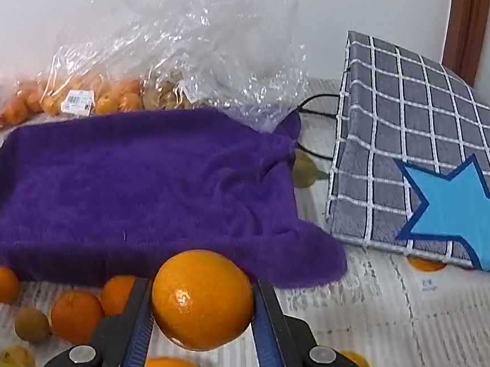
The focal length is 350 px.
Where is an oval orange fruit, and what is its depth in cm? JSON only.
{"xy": [202, 304], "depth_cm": 10.1}
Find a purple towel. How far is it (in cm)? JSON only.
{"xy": [87, 200], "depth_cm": 34.5}
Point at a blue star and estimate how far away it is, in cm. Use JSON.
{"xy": [459, 208], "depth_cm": 26.9}
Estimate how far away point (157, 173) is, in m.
0.367
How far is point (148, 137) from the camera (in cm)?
41.3
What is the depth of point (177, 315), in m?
0.102
